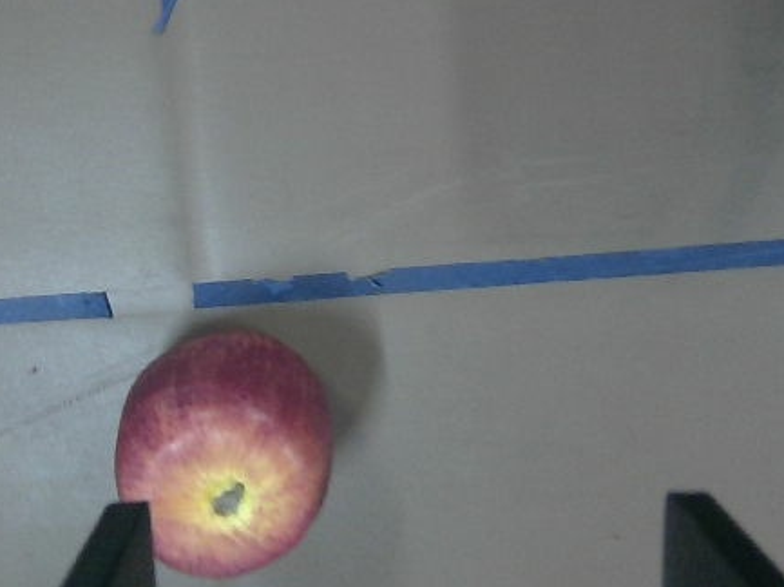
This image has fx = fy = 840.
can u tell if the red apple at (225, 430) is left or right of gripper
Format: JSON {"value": "left"}
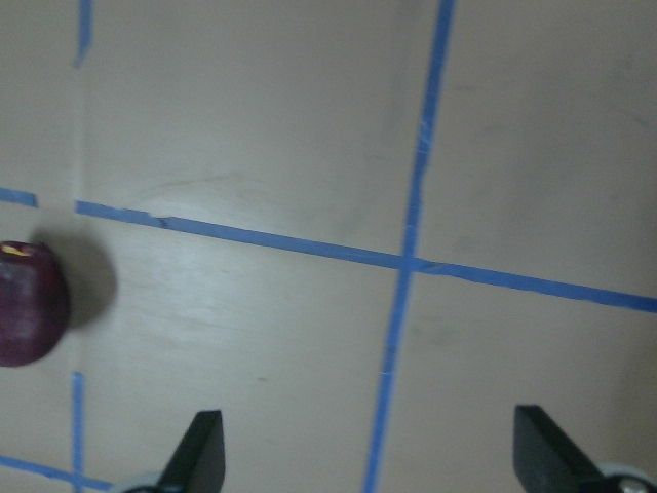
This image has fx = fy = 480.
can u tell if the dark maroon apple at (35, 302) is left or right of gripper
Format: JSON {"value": "left"}
